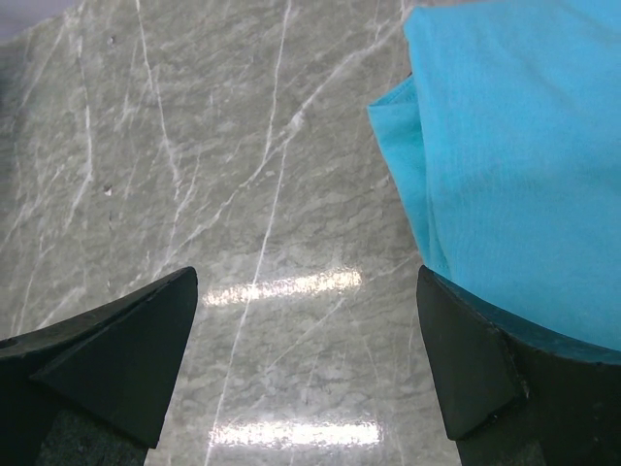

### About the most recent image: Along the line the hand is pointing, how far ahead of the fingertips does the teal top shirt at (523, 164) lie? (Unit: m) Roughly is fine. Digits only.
0.07

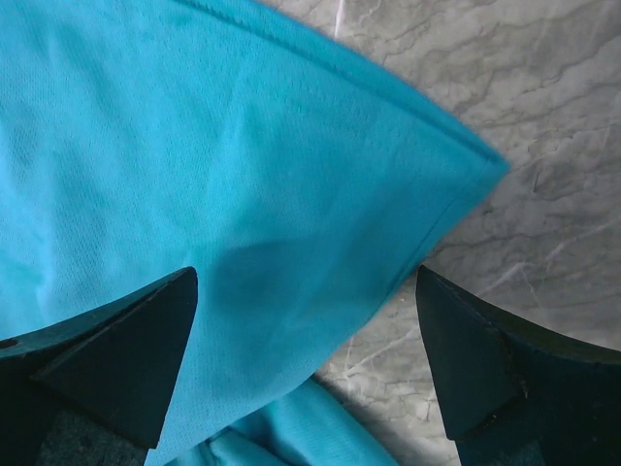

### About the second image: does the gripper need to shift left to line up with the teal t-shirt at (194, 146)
yep

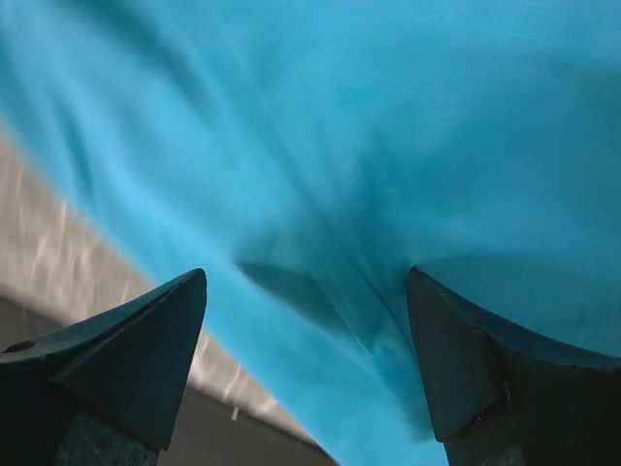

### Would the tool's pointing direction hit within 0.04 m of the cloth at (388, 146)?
nope

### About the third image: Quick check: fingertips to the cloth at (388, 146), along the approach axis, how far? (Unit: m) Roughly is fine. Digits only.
0.03

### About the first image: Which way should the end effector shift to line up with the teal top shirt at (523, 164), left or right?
right

